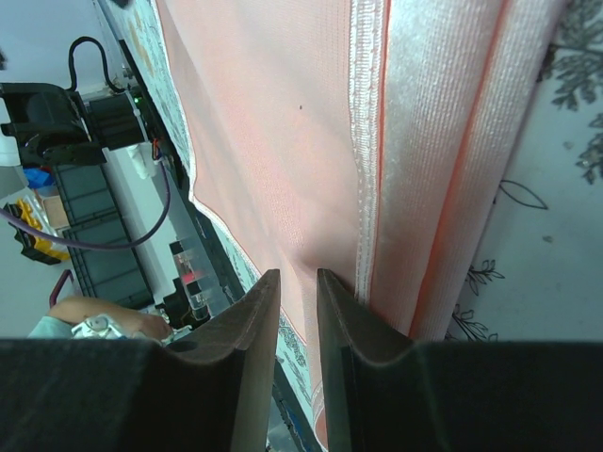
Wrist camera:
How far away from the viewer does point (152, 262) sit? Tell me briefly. 92 inches or so.
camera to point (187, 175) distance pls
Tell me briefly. The camera is 16 inches from point (187, 175).
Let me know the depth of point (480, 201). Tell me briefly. It's about 3 inches away.
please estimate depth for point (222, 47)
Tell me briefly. That's 6 inches.
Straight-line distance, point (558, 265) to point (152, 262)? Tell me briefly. Looks like 97 inches.
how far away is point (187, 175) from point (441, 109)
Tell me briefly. It's about 15 inches.
